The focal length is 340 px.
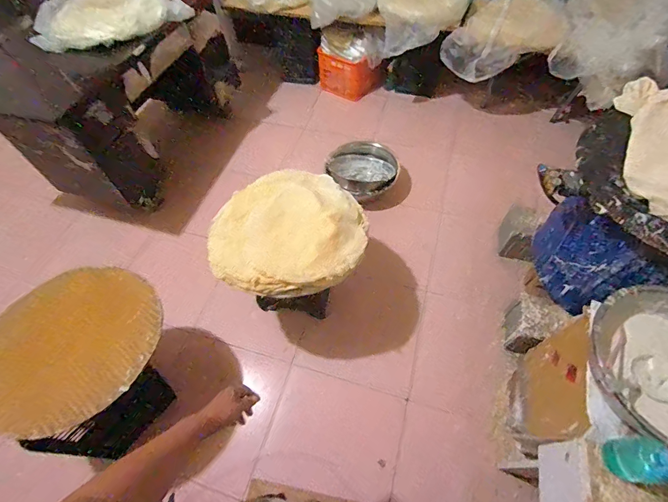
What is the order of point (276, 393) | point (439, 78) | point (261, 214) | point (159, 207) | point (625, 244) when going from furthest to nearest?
point (439, 78) → point (159, 207) → point (276, 393) → point (261, 214) → point (625, 244)

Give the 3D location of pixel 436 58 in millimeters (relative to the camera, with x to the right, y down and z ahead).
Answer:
(665, -1251, 2222)

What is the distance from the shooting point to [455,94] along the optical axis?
2.364 meters

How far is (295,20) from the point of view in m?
2.280

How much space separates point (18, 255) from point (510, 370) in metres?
2.150

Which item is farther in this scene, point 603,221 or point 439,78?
point 439,78

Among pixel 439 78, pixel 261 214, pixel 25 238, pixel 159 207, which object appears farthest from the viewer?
pixel 439 78

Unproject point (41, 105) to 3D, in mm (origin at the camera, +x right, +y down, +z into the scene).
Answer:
(-966, -481, 1123)

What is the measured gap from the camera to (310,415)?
4.462 feet

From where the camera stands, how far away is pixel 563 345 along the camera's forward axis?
108.1cm

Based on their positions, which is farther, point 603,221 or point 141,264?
point 141,264

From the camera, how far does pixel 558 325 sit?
1.259 metres

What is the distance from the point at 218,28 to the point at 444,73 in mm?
1457

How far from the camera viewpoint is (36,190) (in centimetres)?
143.8

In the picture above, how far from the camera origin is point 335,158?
2.016 meters

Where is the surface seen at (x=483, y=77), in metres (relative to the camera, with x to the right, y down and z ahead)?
(0.858, -1.001, 1.972)

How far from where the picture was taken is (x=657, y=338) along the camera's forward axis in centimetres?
86.9

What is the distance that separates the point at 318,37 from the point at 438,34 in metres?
0.793

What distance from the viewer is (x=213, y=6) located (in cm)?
195.6

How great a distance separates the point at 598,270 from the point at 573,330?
0.694ft

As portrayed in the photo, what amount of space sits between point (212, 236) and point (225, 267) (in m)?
0.149

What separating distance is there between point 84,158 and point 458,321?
5.933 ft

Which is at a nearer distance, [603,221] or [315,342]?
[603,221]
